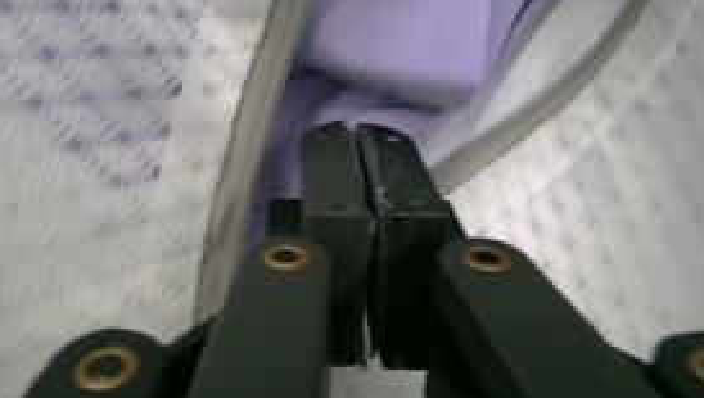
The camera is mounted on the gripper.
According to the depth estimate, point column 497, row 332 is 5.9 cm from the camera.
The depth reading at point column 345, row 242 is 7.8 cm.
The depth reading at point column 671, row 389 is 5.9 cm.
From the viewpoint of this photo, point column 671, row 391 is 5.9 cm away.
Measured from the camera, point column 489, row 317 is 6.0 cm away.
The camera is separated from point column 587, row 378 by 5.4 cm.
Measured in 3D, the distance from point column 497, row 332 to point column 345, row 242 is 2.6 cm.
